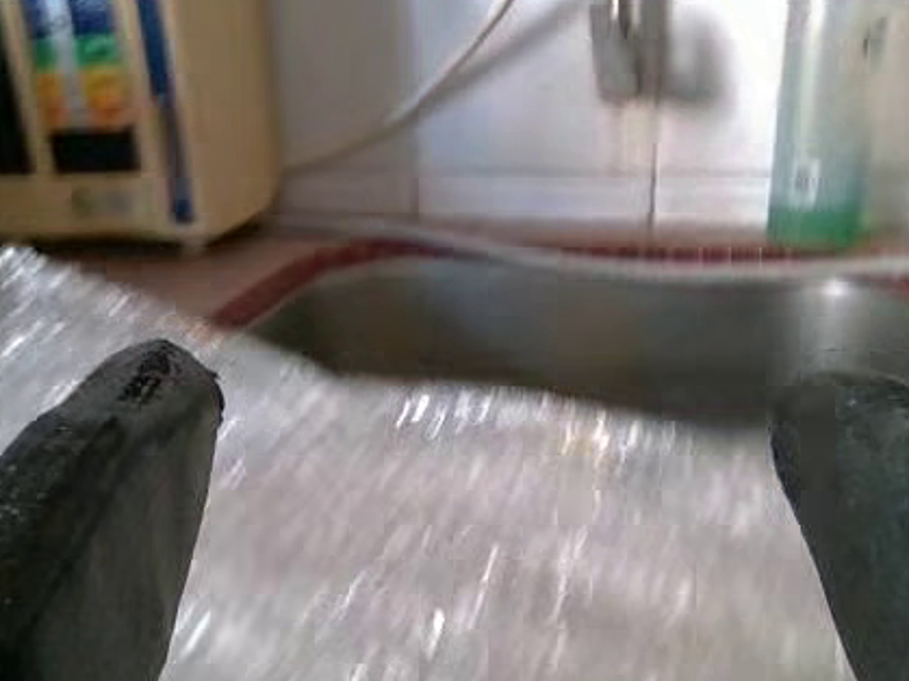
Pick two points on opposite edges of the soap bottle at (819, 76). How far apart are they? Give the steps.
Real size ≈ 5.5 cm
Edge pixels: (784, 73), (874, 83)
Size in pixels = √((874 - 784)² + (83 - 73)²) = 91 px
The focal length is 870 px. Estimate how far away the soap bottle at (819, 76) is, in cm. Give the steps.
Depth = focal length × real size / size in pixels = 870 × 5.5 / 91 = 52.6 cm
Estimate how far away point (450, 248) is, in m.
0.640
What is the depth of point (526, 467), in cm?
26.1
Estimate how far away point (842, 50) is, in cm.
54.2
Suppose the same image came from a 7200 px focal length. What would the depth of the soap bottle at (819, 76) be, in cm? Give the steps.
Depth = focal length × real size / size in pixels = 7200 × 5.5 / 91 = 435.2 cm
